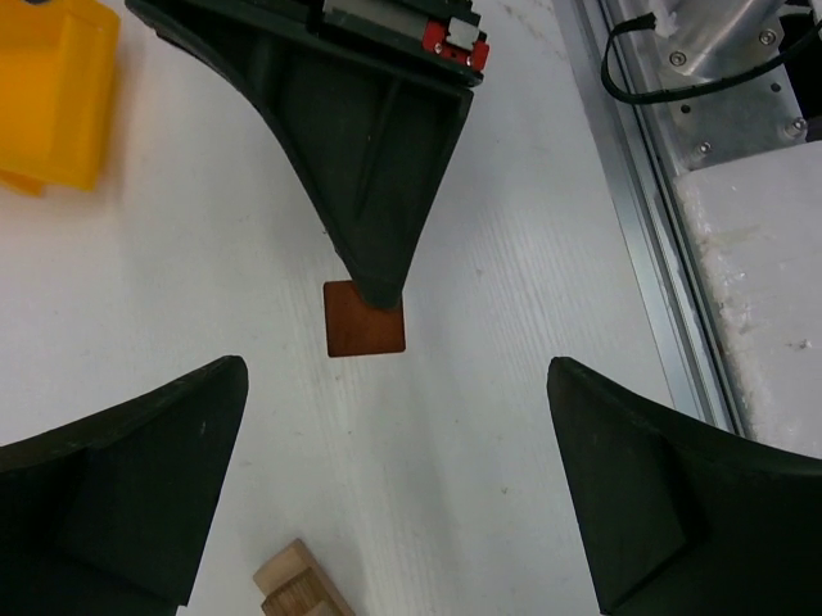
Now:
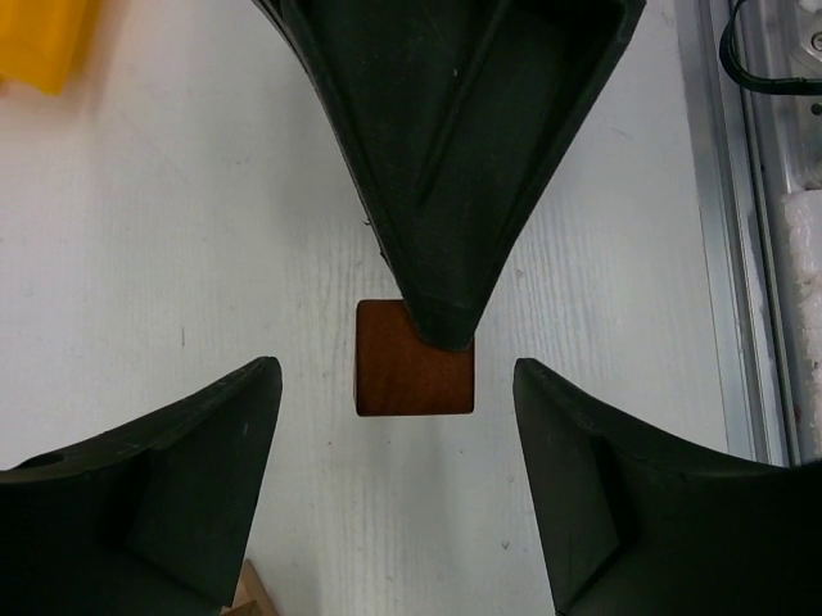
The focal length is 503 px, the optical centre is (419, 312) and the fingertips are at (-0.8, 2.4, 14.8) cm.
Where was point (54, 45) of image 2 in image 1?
[84, 155]
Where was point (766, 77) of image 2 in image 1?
[637, 92]
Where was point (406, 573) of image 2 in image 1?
[427, 525]
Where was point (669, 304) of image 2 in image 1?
[602, 277]
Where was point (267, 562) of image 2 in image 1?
[314, 536]
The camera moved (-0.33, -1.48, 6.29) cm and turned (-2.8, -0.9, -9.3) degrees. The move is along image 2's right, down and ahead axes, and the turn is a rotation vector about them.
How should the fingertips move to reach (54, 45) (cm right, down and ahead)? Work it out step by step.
In image 1: (84, 155)
Lens distortion: small
Without the rotation = (84, 155) rotated by (2.8, 0.9, 9.3) degrees = (121, 77)
Disparity in x = 121 - 54 = 67 px
Pixels from centre = 121 - 419 = -298 px
Depth = (focal length * move right - pixels from centre * move ahead) / disparity = (503 * (-0.33) - (-298) * 6.29) / 67 = (-165.99 - (-1874.42)) / 67 = 1708.43 / 67 = 25.5 cm
Right of the camera ≈ -18.8 cm
Down from the camera ≈ -13.8 cm
Offset = (right, down, depth) - fingertips = (-18.8, -13.8, 25.5) - (-0.8, 2.4, 14.8) = (-18.0, -16.2, 10.7) cm
Between the fingers? no
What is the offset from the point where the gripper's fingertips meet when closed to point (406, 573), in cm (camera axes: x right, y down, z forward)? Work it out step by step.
In image 1: (427, 525)
Lens distortion: small
Without the rotation = (427, 525) rotated by (2.8, 0.9, 9.3) degrees = (403, 496)
Disparity in y = 496 - 573 = -77 px
Pixels from centre = 496 - 312 = 184 px
Depth = (focal length * move down - pixels from centre * move ahead) / disparity = (503 * (-1.48) - 184 * 6.29) / (-77) = (-744.44 - 1157.36) / (-77) = -1901.8 / (-77) = 24.7 cm
Right of the camera ≈ -0.6 cm
Down from the camera ≈ 13.0 cm
Offset = (right, down, depth) - fingertips = (-0.6, 13.0, 24.7) - (-0.8, 2.4, 14.8) = (0.2, 10.6, 9.9) cm
Between the fingers? no
